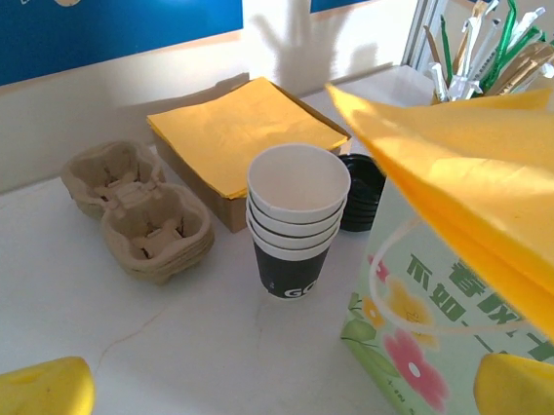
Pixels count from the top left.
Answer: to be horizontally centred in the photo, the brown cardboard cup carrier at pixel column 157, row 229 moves right.
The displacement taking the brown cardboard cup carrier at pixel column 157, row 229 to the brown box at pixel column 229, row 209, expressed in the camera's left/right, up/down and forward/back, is 0.084 metres right, 0.023 metres up and 0.006 metres forward.
